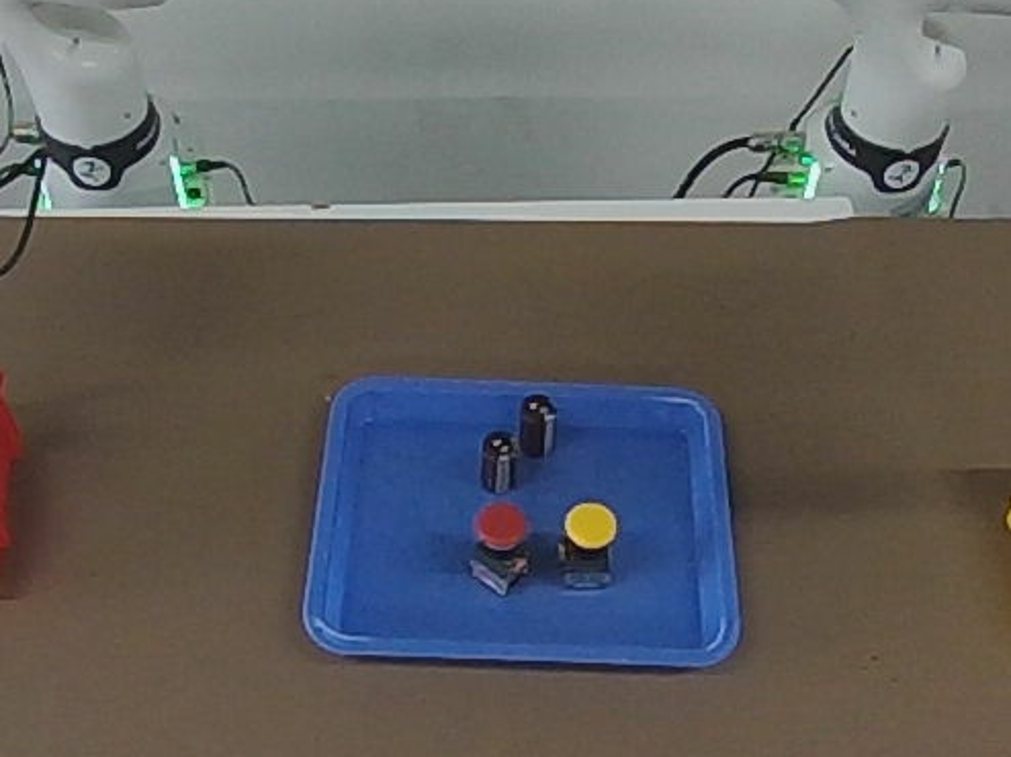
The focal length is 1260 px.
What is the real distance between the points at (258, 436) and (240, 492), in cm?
6.0
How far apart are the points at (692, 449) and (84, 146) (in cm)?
68.6
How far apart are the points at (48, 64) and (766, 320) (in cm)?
71.8
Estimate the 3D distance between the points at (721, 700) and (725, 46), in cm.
120.2
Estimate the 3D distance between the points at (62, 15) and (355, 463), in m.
0.528
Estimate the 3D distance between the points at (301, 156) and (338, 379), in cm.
94.5
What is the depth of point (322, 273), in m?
1.203
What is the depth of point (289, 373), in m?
1.130
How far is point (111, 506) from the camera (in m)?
1.043
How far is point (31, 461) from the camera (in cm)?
106.2
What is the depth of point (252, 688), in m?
0.949
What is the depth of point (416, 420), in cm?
109.8
